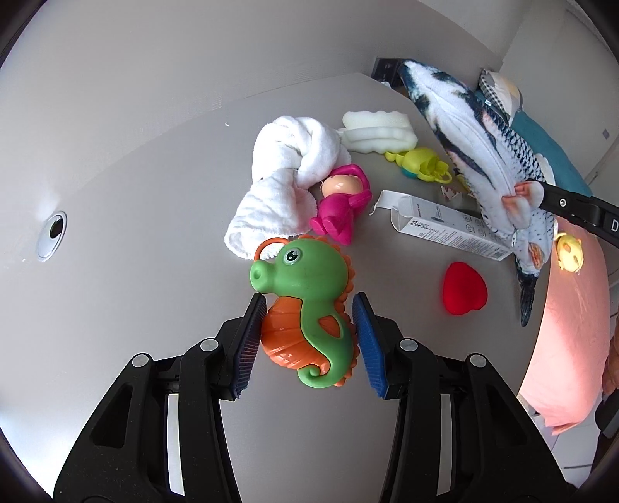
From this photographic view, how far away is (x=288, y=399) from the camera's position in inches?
5.21

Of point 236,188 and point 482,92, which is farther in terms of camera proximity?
point 482,92

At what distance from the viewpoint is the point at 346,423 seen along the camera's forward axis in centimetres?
12.7

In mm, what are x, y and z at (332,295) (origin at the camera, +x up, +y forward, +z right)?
(-23, 109, 10)

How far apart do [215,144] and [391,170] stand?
196 mm

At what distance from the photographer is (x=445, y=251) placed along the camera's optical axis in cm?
20.4

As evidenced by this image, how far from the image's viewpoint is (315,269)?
10.8cm

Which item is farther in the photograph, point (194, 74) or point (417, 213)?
point (194, 74)

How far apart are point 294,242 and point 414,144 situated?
0.192 metres

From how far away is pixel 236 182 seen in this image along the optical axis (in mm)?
209

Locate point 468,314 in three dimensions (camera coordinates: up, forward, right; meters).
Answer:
(-0.062, 0.176, 0.144)

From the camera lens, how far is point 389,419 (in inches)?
5.13

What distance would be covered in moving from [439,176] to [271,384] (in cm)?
25.0

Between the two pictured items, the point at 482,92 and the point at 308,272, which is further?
the point at 482,92

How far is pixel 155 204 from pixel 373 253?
0.664 ft

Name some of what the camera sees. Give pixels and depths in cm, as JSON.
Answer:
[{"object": "red heart", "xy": [464, 288], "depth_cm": 16.1}, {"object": "white rolled towel", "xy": [290, 170], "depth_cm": 17.8}, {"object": "yellow-green toy", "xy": [420, 165], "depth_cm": 21.6}, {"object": "pink doll", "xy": [344, 201], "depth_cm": 17.1}, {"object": "white carton", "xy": [445, 226], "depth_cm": 18.3}, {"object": "grey table", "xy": [155, 194], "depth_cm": 19.2}]

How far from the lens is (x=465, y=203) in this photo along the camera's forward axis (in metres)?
0.210

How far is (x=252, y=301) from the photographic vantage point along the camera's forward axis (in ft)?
0.341
